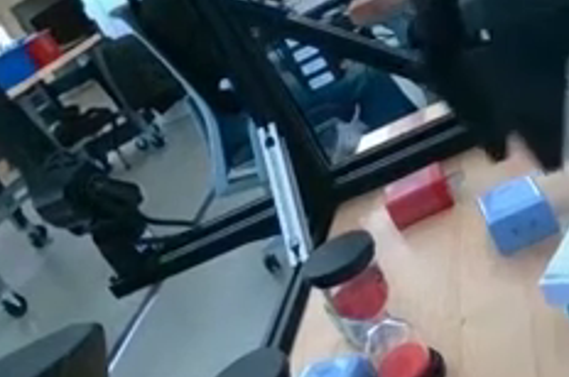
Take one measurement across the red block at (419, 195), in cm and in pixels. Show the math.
Physical size: about 5.5 cm
Edge pixels: (389, 209), (447, 183)
Apparent size = sqrt((447 - 389)^2 + (209 - 183)^2) = 64 px
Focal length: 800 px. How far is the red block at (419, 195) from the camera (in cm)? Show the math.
Distance from the camera = focal length * physical size / apparent size = 800 * 5.5 / 64 = 68.8 cm
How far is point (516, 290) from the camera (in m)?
0.52
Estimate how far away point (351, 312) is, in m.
0.49
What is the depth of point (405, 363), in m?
0.48
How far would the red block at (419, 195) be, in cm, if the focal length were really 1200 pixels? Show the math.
Distance from the camera = focal length * physical size / apparent size = 1200 * 5.5 / 64 = 103.1 cm
